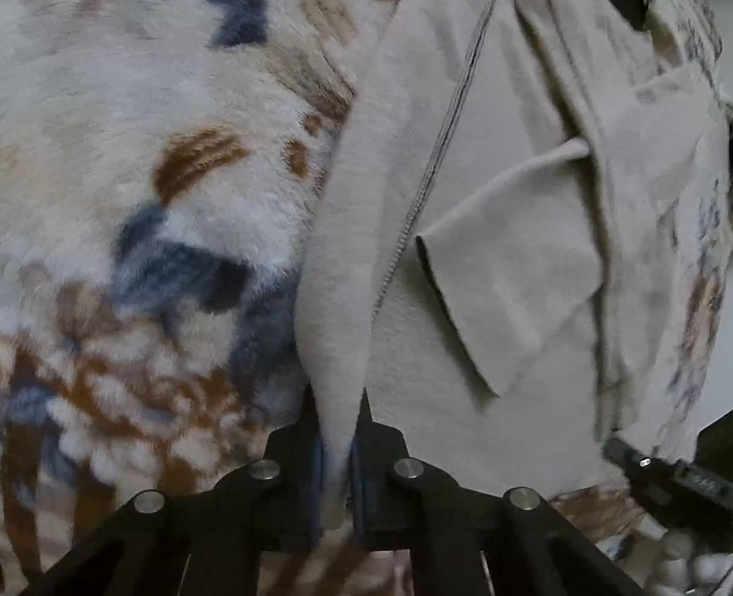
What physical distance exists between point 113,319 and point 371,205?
0.09 m

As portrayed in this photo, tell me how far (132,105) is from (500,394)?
0.19 m

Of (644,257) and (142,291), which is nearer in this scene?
(142,291)

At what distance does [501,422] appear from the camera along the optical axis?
7.03 inches

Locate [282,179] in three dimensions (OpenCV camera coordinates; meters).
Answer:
(-0.026, -0.037, 0.112)

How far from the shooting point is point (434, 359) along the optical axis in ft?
0.50

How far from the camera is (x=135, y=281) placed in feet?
0.32

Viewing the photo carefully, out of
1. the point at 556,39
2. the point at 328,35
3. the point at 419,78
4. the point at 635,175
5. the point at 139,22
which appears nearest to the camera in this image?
the point at 139,22

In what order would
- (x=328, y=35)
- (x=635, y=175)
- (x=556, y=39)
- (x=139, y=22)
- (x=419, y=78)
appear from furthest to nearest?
(x=635, y=175), (x=556, y=39), (x=419, y=78), (x=328, y=35), (x=139, y=22)

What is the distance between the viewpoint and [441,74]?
0.14m

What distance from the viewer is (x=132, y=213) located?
0.305ft

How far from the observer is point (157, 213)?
0.10m

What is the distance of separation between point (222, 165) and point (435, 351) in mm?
108

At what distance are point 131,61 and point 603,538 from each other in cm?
47.9

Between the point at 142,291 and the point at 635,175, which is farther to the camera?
the point at 635,175

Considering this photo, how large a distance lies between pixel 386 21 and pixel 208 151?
3.53 inches

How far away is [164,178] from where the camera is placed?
0.10 m

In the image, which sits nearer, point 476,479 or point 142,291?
point 142,291

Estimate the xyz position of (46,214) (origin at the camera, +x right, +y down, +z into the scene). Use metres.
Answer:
(-0.095, -0.025, 0.079)

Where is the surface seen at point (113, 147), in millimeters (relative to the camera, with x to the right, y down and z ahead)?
(-74, -45, 85)

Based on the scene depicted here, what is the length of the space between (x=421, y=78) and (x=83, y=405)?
176 mm

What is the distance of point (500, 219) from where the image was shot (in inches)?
6.21

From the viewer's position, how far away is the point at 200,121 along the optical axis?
0.10 meters
